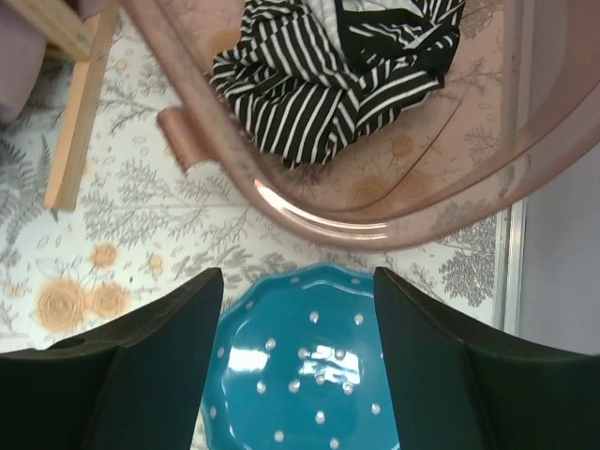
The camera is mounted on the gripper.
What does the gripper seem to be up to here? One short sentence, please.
It seems to be reaching for or handling the teal item between its fingers.

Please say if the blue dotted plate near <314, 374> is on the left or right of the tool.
right

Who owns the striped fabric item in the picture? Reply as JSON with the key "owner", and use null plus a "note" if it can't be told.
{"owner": null, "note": "The photo can't show who owns the striped fabric item."}

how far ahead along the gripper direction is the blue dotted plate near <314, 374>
0.021 m

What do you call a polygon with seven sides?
A heptagon

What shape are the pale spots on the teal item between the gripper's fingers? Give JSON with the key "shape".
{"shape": "round"}

